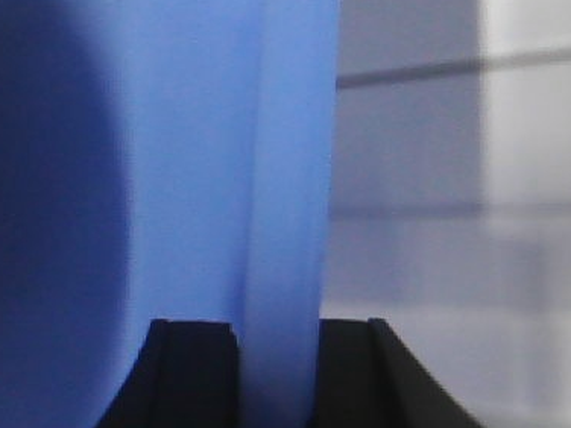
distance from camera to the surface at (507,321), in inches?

8

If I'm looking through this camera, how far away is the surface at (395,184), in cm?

21

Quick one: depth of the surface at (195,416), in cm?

9

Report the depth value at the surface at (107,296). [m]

0.19

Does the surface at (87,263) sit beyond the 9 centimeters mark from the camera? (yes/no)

yes

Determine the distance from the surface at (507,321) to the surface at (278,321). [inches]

5

